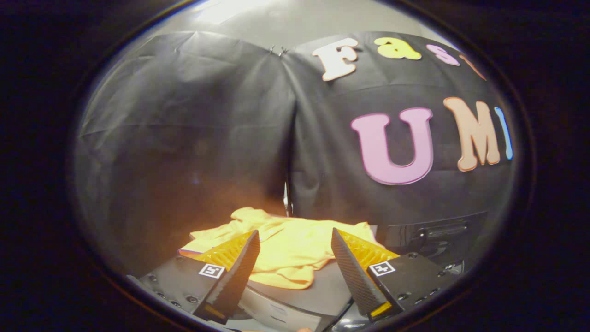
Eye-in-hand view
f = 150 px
**Question:** How far is the spot at pixel (400, 219) from me, looking through this camera?
1. 96 cm
2. 45 cm
**Answer:** 2

**Question:** In this picture, how far from the camera is the spot at pixel (268, 75)?
1. 127 cm
2. 275 cm
3. 59 cm
**Answer:** 3

**Question:** distance the spot at pixel (400, 219) and the spot at pixel (296, 75)
1. 92 cm
2. 130 cm
**Answer:** 1

**Question:** What's the front-to-back distance from the spot at pixel (367, 101) to the spot at pixel (296, 75), relative to the camera?
1. 12 cm
2. 19 cm
3. 7 cm
**Answer:** 2

**Question:** What's the distance to the spot at pixel (423, 185) from the camera position?
1. 39 cm
2. 25 cm
**Answer:** 1

**Question:** In this image, is the spot at pixel (357, 182) over 24 cm away from the camera?
1. Yes
2. No
**Answer:** 1

**Question:** The spot at pixel (311, 203) is how far from the camera?
1. 64 cm
2. 116 cm
3. 35 cm
4. 19 cm
**Answer:** 1

